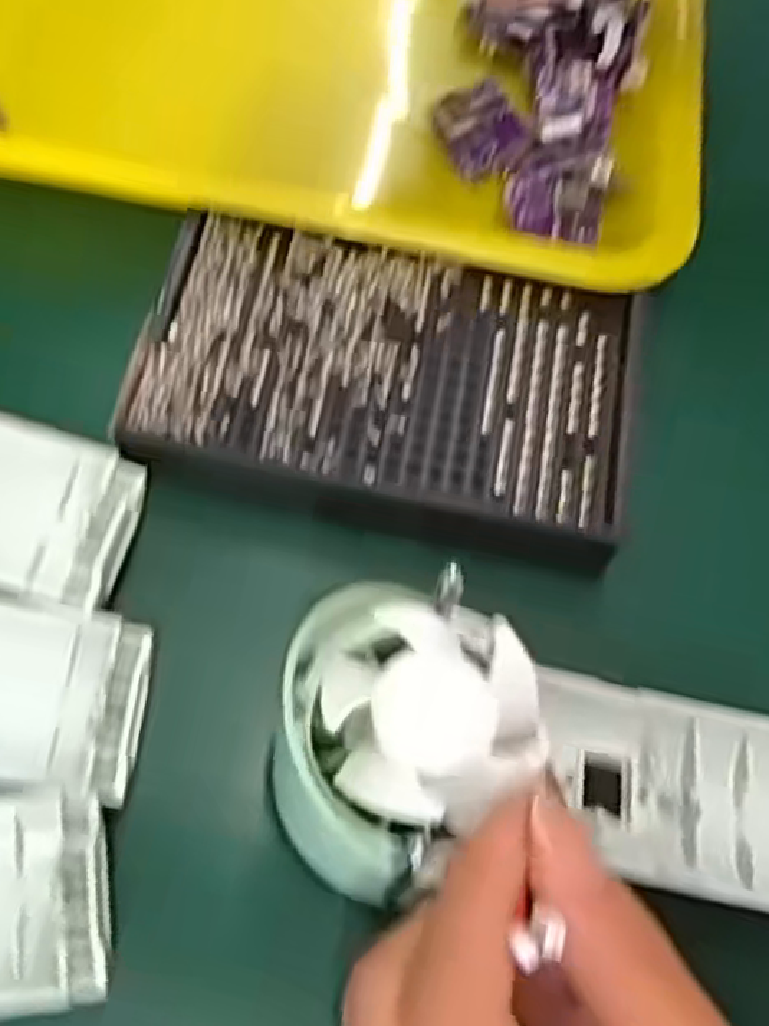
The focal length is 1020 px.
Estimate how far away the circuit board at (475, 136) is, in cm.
33.0
